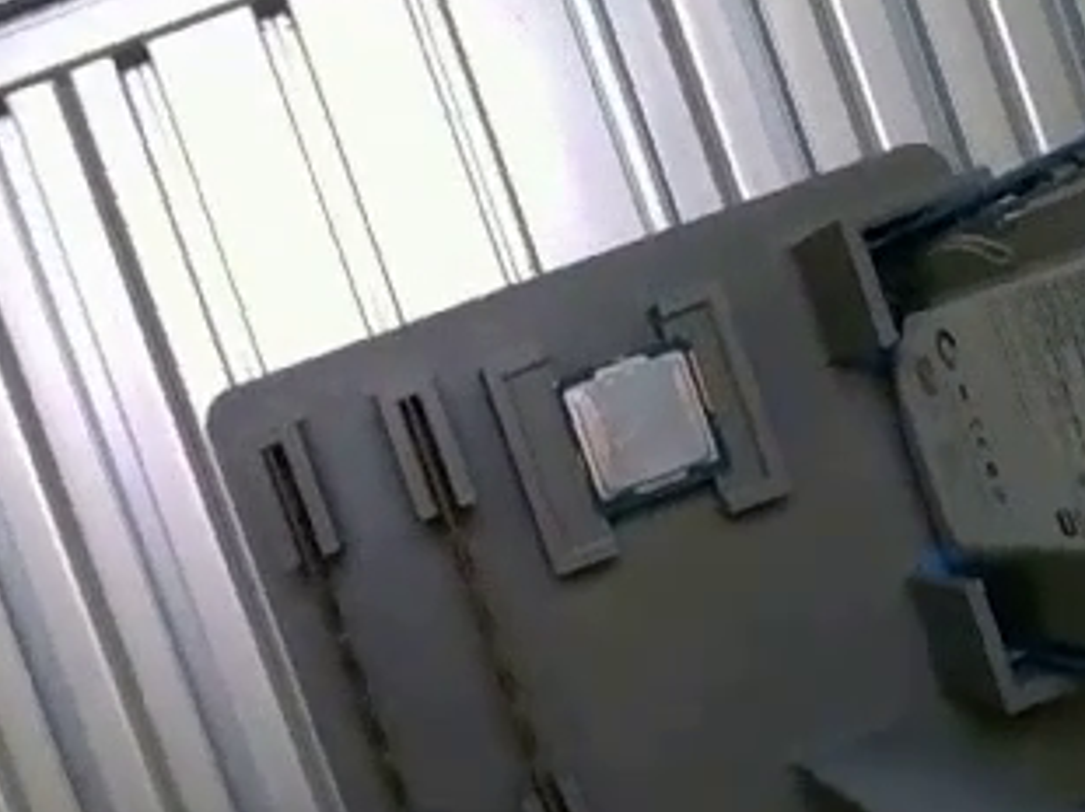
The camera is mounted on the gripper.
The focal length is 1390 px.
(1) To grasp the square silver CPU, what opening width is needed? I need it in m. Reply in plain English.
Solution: 0.032 m wide.
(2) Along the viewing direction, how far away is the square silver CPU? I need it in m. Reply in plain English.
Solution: Maybe 0.351 m.
